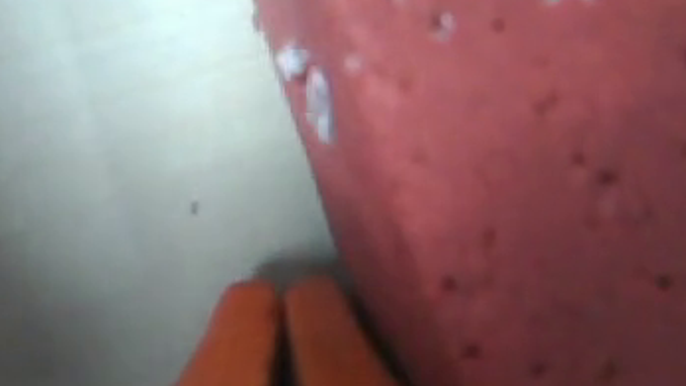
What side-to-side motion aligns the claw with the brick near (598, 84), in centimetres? right 2.3 centimetres
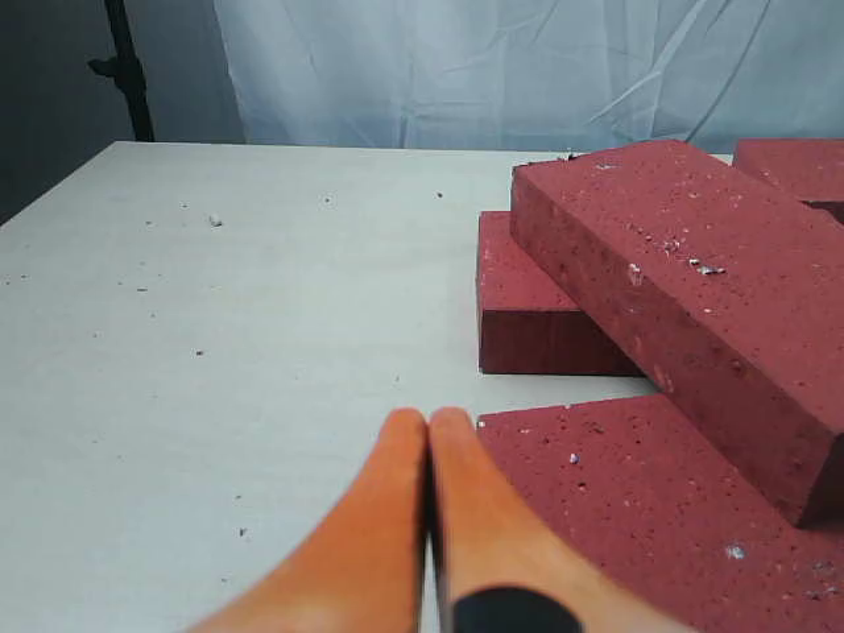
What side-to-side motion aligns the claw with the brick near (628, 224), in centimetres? right 10.7 centimetres
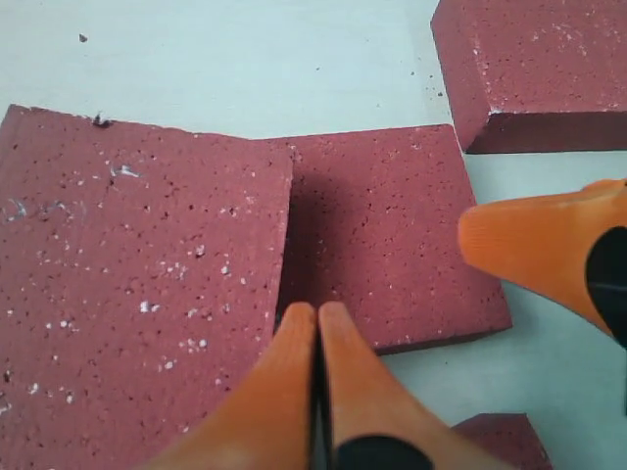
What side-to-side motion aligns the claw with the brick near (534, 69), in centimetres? right 13.9 centimetres
